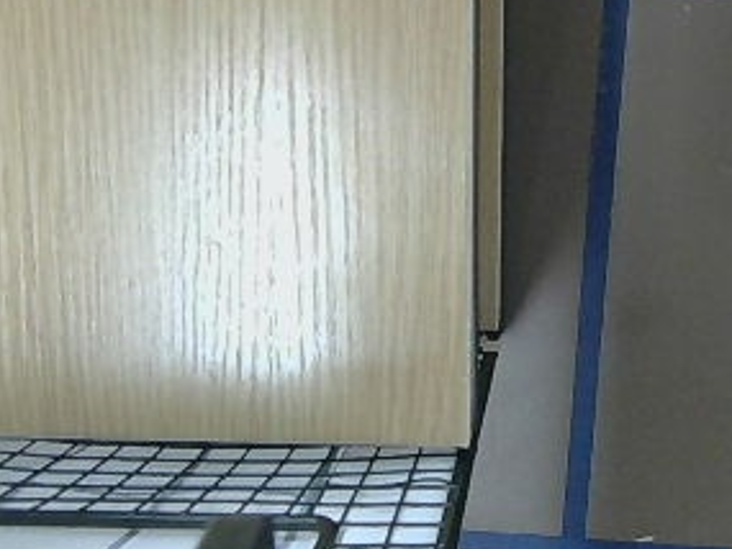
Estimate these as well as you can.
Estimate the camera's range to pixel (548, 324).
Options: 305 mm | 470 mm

470 mm

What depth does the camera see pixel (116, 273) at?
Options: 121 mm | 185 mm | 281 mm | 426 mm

426 mm

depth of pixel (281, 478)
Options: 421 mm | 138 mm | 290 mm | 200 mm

421 mm

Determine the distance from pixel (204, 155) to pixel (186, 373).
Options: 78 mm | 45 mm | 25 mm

78 mm

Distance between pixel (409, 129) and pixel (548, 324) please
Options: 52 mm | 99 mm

99 mm

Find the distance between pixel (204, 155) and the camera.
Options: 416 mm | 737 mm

416 mm

